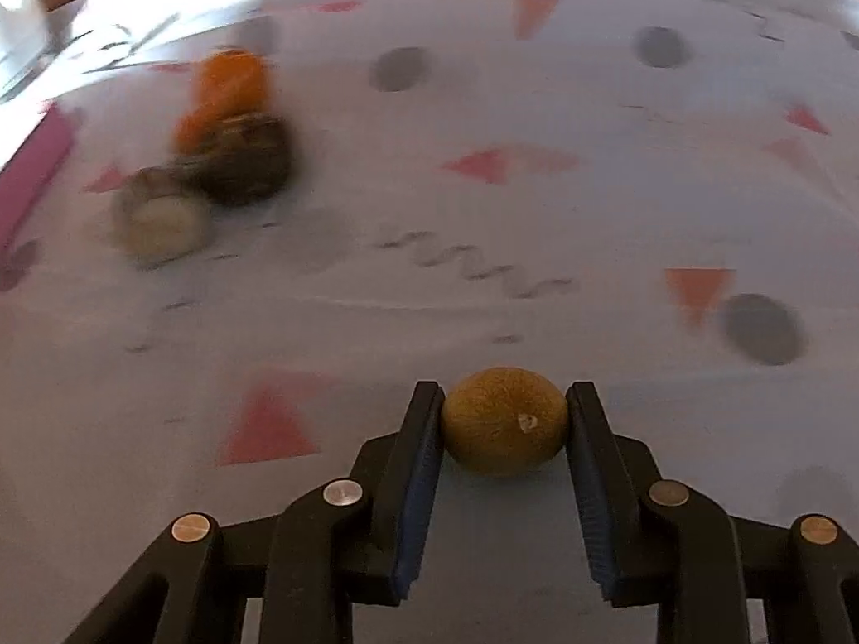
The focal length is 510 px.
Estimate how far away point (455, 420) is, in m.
0.106
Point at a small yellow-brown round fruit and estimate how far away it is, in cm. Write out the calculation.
Pixel: (503, 420)
Opposite edges: (504, 367), (504, 475)
Size in pixels = 475 - 367 = 108 px
Real size ~ 2.4 cm
Depth = focal length * real size / size in pixels = 510 * 2.4 / 108 = 11.3 cm
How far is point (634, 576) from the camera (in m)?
0.063
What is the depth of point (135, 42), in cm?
30.4
